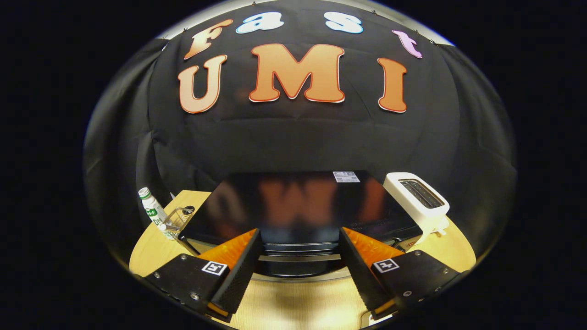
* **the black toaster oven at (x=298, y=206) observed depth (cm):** 19.5
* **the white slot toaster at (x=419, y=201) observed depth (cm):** 23.3
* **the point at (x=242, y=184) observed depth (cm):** 25.2
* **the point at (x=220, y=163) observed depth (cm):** 58.7
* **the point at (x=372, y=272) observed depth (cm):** 6.2
